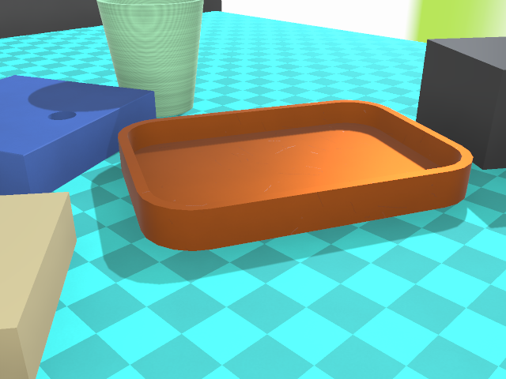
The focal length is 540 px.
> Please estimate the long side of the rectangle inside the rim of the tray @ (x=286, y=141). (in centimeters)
17.4
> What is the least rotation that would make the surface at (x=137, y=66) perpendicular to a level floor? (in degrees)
8
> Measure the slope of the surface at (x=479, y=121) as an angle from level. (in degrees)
90
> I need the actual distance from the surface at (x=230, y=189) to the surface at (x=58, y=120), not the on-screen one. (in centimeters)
11.9
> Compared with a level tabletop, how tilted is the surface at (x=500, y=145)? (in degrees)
90
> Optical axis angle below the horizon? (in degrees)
26
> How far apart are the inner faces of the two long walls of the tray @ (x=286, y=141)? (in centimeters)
12.2
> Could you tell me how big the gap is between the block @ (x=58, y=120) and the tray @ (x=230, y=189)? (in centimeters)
1.3
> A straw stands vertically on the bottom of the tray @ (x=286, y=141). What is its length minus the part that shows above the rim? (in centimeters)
1.6
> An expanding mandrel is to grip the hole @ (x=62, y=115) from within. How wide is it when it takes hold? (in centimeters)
1.7
